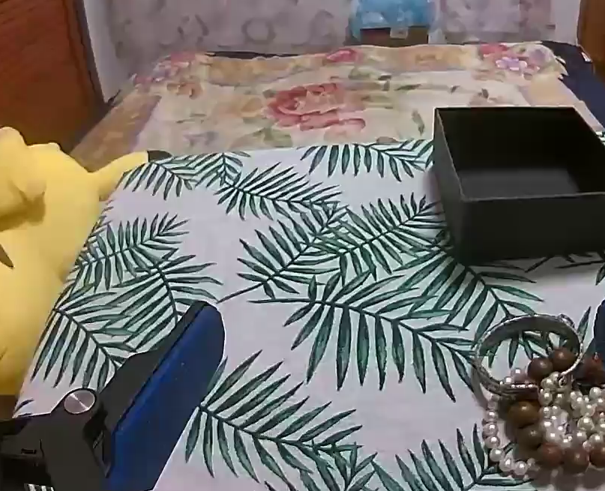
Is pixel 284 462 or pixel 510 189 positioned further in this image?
pixel 510 189

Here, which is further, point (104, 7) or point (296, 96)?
point (104, 7)

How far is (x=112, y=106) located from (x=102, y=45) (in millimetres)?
1154

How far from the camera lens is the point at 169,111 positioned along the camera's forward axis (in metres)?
1.17

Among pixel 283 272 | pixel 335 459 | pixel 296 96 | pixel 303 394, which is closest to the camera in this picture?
pixel 335 459

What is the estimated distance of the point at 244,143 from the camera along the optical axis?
1.04 m

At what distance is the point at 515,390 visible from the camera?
0.21 metres

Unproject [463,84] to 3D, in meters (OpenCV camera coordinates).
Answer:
(0.443, -0.449, 1.174)

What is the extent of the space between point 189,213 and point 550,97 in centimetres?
110.7

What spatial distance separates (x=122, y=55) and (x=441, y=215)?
2.27 m

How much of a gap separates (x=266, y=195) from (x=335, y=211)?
65 millimetres

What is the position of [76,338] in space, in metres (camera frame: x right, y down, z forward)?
(-0.163, 0.069, 0.296)

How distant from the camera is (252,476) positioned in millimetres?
219

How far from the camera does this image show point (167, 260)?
347 mm

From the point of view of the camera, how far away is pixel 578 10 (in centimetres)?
179.7

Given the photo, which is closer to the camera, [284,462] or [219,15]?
[284,462]

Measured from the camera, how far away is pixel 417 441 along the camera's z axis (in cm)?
22.1

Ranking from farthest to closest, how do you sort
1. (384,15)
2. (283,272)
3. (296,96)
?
(384,15)
(296,96)
(283,272)

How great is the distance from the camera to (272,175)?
41.3 centimetres

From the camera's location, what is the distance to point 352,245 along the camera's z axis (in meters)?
0.34

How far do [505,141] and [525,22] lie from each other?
197.7cm

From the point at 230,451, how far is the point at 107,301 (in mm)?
151

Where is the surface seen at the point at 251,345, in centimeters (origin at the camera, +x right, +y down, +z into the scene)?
(-3.3, 6.2, 28.1)
